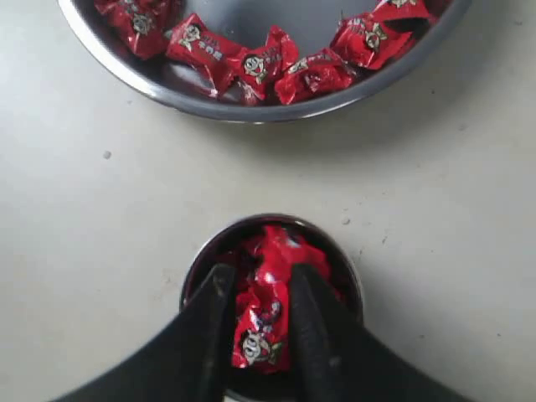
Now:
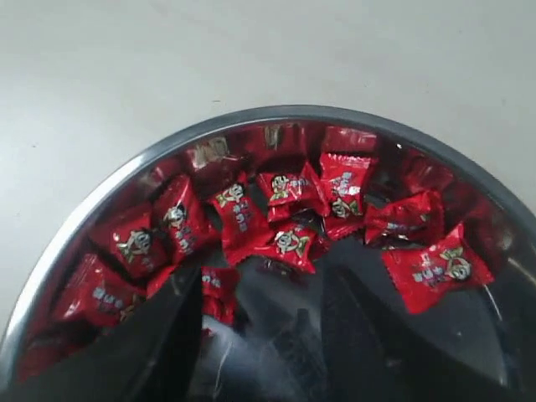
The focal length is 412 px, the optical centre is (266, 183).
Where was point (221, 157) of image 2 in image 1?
out of view
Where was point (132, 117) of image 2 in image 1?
out of view
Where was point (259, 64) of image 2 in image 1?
out of view
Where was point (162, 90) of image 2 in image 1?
out of view
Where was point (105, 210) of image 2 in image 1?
out of view
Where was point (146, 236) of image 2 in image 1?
out of view
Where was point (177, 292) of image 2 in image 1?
on the gripper
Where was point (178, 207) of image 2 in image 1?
out of view
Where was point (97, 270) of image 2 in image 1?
out of view
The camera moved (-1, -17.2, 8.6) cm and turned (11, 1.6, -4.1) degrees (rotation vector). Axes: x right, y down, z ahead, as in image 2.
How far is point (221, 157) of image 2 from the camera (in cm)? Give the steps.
Match in image 1: out of view, so can't triangulate
Estimated depth ≈ 20.1 cm
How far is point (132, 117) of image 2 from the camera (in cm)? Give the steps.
Match in image 1: out of view, so can't triangulate
Estimated depth ≈ 23.8 cm
